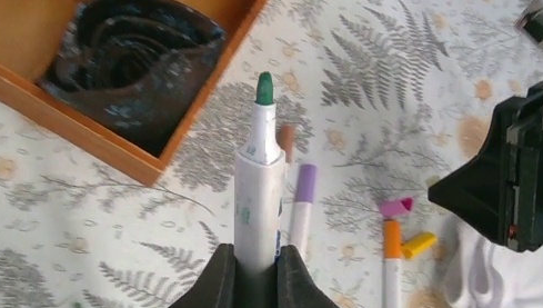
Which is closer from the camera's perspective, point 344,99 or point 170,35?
point 170,35

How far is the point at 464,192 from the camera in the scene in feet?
1.158

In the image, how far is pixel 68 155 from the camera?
31.2cm

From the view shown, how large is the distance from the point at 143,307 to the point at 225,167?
0.114m

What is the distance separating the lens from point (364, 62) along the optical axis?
1.403 ft

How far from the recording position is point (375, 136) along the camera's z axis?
0.412 metres

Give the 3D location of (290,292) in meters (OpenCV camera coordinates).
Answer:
(0.004, 0.029, 0.099)

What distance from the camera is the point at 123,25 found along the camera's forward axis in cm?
29.4

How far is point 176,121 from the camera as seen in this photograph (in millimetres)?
297

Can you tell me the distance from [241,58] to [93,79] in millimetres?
135

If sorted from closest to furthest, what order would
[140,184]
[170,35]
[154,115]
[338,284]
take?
1. [154,115]
2. [170,35]
3. [140,184]
4. [338,284]

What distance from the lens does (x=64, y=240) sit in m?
0.298

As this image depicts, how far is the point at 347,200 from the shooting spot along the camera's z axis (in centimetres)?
38.5

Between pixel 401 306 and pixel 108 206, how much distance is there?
0.240 metres

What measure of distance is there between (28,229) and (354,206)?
0.238 m

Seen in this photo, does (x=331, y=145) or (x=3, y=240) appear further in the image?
(x=331, y=145)

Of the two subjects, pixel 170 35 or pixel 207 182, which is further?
pixel 207 182

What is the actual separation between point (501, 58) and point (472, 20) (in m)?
0.049

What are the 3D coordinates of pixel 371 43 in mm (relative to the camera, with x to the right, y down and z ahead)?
(89, -97, 436)

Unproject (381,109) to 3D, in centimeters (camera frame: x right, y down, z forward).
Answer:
(9.5, -3.8, 42.2)

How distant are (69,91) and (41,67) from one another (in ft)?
0.255

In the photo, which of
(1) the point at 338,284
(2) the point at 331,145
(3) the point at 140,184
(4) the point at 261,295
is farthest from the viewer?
(2) the point at 331,145

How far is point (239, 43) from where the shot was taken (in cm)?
33.1
